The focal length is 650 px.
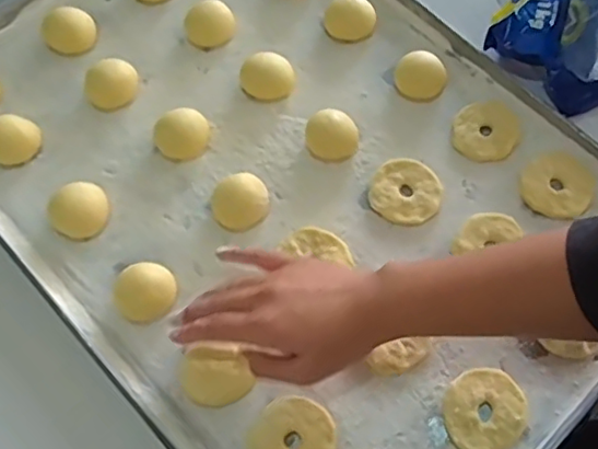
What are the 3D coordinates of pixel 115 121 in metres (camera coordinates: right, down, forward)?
(-0.156, -0.092, 0.612)

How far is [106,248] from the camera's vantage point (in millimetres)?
562

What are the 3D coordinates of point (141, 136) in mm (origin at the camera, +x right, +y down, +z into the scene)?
(-132, -77, 601)

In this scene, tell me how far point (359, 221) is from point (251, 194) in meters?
0.09

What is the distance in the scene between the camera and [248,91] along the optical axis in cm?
59.4

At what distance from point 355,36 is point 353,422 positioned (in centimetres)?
35.2

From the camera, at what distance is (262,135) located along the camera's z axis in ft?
1.92

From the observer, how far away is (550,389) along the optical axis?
463 mm

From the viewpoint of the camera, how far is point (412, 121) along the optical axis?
0.58 metres

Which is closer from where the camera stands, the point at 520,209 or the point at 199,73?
the point at 520,209

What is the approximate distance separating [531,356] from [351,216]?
0.19 m

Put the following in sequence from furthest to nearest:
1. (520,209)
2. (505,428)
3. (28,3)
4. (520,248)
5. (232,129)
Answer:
1. (28,3)
2. (232,129)
3. (520,209)
4. (505,428)
5. (520,248)

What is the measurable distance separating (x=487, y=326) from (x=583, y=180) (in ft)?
0.62

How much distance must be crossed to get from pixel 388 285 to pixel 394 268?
0.01 metres

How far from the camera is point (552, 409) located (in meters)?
0.46

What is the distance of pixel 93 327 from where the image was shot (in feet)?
1.76

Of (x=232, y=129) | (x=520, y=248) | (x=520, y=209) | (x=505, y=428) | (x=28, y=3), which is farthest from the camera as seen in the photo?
(x=28, y=3)

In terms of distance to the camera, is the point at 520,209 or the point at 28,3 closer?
the point at 520,209

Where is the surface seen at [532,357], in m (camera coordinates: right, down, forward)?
(0.180, 0.103, 0.477)

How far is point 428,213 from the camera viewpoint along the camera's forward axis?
52.9 centimetres

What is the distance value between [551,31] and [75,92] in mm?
429

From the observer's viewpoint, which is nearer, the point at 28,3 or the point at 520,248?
the point at 520,248

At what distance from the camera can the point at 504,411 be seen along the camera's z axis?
45.6cm
